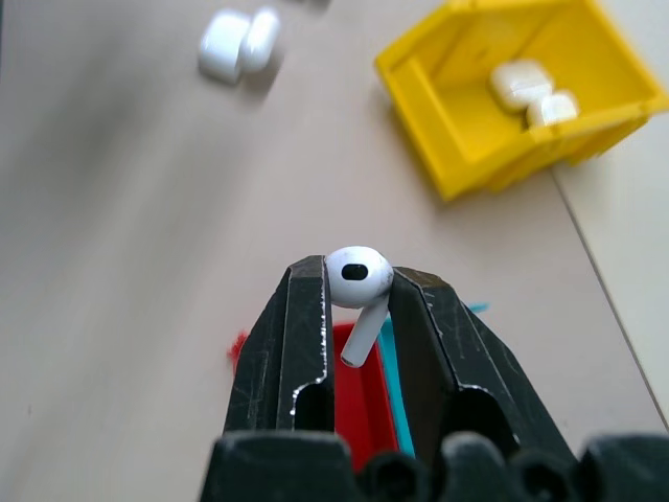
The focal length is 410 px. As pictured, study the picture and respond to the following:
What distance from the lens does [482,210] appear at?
0.281 meters

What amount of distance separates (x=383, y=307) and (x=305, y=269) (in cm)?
2.4

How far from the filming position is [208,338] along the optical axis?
0.704ft

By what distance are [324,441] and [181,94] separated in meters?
0.263

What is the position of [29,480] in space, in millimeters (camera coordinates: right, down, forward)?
(-131, 101, 179)

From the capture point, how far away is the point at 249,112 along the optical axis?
267mm

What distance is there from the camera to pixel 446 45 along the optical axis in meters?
0.282

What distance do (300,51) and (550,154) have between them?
18.5cm

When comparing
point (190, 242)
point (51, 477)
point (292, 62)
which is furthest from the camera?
point (292, 62)

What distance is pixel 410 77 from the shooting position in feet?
0.887

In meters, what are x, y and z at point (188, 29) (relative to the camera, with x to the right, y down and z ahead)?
(-0.096, -0.151, 0.280)

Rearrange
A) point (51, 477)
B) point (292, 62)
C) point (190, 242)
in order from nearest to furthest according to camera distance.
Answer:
1. point (51, 477)
2. point (190, 242)
3. point (292, 62)

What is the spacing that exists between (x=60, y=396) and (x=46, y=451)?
0.076 ft

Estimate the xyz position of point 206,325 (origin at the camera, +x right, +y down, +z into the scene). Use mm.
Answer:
(-64, 40, 217)

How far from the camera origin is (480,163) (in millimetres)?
249

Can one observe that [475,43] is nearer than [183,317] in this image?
No

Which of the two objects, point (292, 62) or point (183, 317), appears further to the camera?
point (292, 62)

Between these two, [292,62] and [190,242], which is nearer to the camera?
[190,242]

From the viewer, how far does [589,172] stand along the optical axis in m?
0.316

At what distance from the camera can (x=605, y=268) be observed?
0.290 metres

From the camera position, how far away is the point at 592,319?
10.75 inches

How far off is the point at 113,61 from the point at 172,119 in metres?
0.056

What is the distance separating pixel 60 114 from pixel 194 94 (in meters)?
0.078
